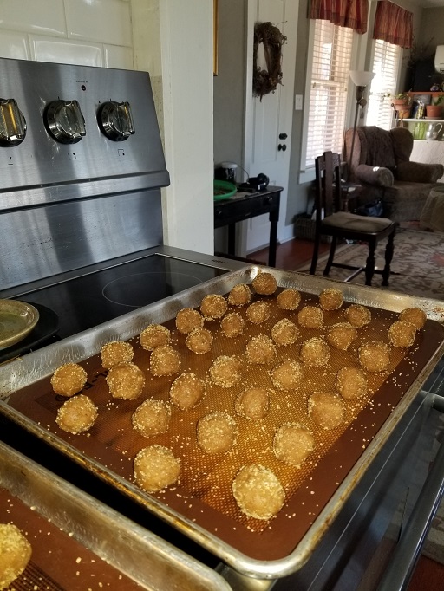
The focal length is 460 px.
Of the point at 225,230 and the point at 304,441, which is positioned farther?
the point at 225,230

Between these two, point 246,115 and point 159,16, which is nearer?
point 159,16

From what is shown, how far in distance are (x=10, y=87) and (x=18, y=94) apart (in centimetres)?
2

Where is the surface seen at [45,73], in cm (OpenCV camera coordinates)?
(-45, -57, 118)

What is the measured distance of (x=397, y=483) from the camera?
97cm

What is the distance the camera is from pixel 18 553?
57 centimetres

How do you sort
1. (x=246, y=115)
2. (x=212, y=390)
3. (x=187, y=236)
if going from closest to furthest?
1. (x=212, y=390)
2. (x=187, y=236)
3. (x=246, y=115)

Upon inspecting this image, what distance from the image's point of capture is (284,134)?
171 inches

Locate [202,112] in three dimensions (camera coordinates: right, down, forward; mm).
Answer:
(-67, -632, 1596)

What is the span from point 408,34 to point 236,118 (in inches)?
146

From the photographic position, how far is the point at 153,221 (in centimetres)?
156

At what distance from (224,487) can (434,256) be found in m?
4.35

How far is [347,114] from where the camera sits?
17.6ft

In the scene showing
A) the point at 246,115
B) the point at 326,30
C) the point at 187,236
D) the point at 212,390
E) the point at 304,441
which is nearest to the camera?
the point at 304,441

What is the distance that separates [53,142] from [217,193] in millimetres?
1741

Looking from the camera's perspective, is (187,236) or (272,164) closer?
(187,236)

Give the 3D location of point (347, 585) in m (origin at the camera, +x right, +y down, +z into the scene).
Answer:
(0.22, 0.51, 0.82)

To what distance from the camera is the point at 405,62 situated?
20.9ft

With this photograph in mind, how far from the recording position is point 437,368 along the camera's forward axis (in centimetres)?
104

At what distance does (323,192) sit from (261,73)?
1134mm

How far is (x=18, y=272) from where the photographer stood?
1207mm

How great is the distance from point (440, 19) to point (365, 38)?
6.16 feet

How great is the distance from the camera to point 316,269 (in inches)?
159
